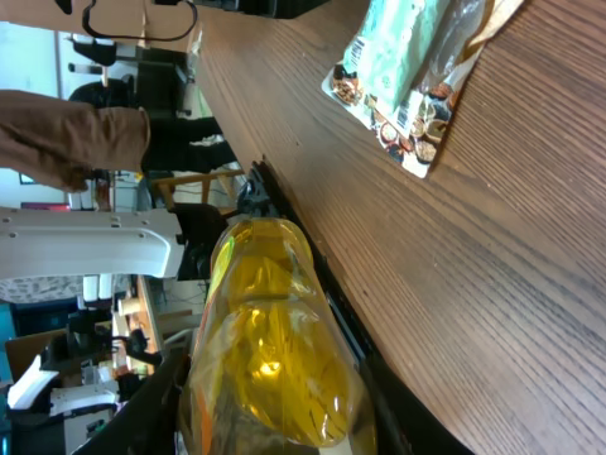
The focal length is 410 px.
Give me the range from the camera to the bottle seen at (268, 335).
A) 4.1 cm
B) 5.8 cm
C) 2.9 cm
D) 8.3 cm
D) 8.3 cm
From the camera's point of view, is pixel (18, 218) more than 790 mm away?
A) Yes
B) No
B) No
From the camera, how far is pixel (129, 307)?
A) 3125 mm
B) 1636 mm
B) 1636 mm
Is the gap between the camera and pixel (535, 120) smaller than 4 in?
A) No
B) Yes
A) No
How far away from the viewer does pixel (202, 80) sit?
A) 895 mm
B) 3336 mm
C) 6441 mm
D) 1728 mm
A) 895 mm
